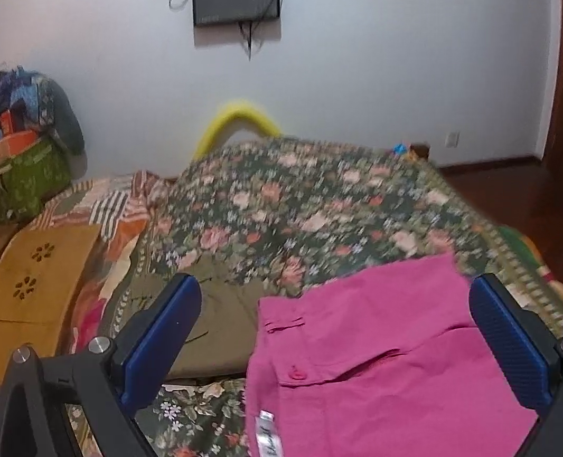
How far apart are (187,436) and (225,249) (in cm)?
37.7

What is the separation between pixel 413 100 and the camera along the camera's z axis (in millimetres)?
1581

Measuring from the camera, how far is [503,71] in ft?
4.952

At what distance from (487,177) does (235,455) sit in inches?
84.98

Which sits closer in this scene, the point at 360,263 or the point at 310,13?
the point at 360,263

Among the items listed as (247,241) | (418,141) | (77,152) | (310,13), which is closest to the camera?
(247,241)

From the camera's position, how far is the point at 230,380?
0.371 meters

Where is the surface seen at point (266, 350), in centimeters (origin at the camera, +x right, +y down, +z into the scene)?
(-2.0, 14.0, 35.3)

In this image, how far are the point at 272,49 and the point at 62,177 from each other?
1.277 m

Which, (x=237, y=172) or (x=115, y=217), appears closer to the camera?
(x=237, y=172)

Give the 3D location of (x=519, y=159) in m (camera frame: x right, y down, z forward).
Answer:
(1.759, -0.470, 1.896)

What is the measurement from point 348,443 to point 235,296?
0.896ft

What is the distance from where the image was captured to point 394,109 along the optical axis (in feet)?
5.264

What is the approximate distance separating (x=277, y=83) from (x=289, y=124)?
0.727 feet

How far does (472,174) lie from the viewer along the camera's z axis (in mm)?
1858

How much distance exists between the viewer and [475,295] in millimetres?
103

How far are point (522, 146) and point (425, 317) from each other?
226.1 cm

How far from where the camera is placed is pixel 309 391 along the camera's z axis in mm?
291

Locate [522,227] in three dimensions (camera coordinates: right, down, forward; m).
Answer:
(1.239, 0.036, 1.352)

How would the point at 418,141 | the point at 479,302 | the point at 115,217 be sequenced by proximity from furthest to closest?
the point at 418,141
the point at 115,217
the point at 479,302

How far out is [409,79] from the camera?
1511mm

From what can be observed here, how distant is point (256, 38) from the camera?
1.332 metres
